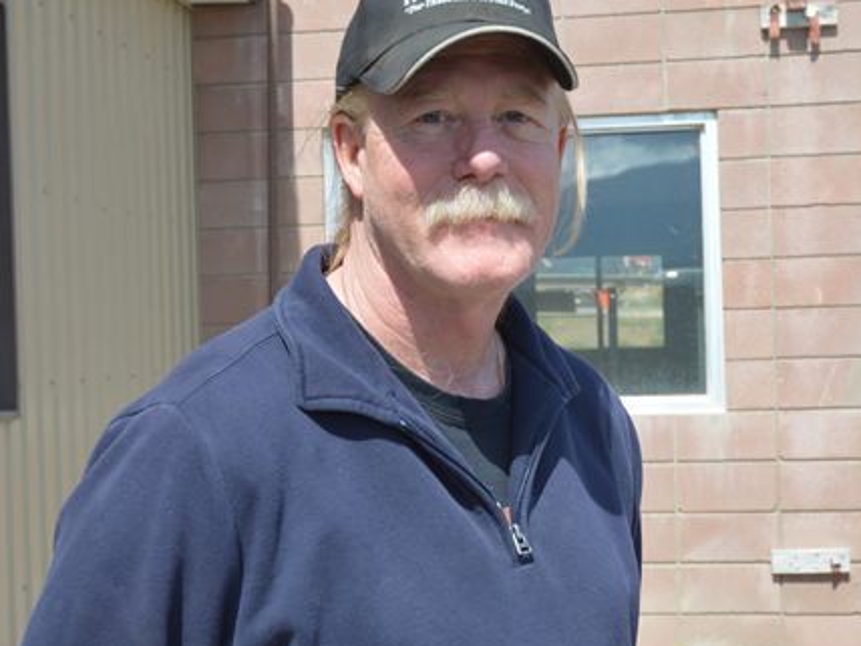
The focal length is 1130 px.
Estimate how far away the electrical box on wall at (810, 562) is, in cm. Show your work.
Edges: (770, 562), (850, 560)
Physical size ~ 40.9 cm
Size in pixels = sqrt((850 - 770)**2 + (562 - 560)**2) = 80 px
Distance from the camera = focal length * physical size / size in pixels = 1130 * 40.9 / 80 = 577.7 cm
